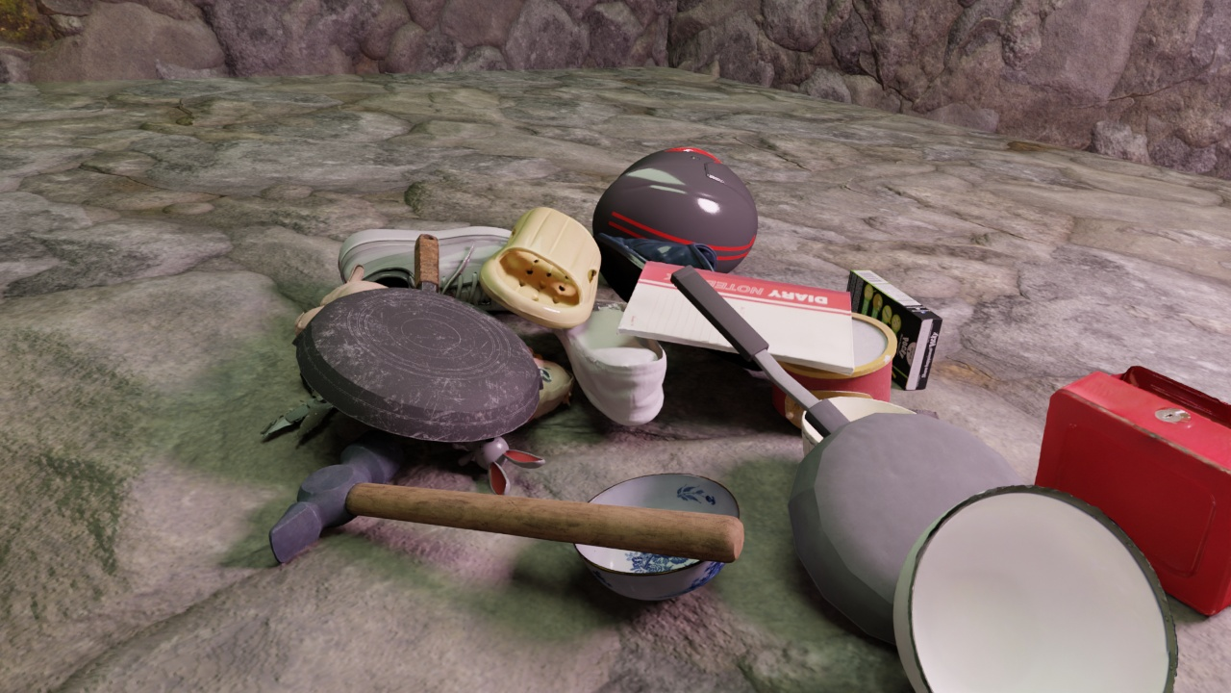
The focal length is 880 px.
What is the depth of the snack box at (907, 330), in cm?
97.0
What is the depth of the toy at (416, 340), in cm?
85.0
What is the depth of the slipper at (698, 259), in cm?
97.6
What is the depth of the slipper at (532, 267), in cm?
89.2
